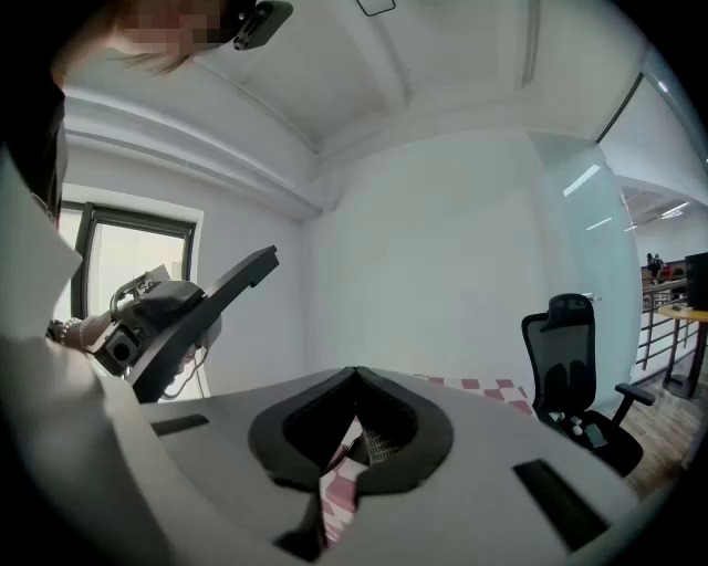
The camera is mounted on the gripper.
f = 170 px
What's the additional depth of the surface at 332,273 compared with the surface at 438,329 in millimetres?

462 mm.

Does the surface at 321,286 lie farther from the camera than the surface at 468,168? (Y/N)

Y.

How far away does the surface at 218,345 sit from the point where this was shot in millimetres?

1021 mm.

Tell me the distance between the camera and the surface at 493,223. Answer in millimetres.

945 mm.

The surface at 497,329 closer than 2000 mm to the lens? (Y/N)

Y.

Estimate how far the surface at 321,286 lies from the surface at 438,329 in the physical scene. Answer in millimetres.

1132 mm.

